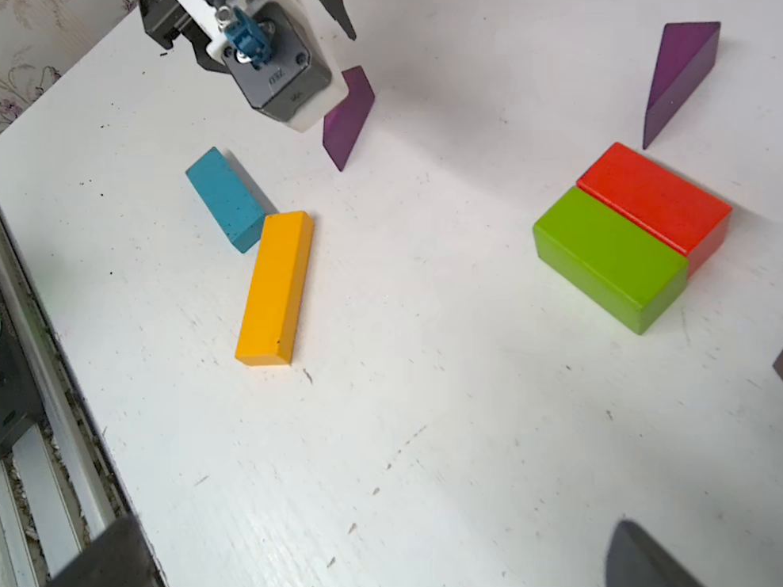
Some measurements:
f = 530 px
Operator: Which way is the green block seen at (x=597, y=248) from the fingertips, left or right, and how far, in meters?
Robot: 0.11 meters right.
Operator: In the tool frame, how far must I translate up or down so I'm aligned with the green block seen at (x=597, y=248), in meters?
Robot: Move 0.02 meters down.
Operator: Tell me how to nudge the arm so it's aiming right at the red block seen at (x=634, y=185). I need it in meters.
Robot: Shift it 0.13 meters right and 0.00 meters up.
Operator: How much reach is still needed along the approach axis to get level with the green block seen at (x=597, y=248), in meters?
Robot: About 0.16 meters, forward only.
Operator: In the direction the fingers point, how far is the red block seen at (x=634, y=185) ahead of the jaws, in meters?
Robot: 0.17 meters more.
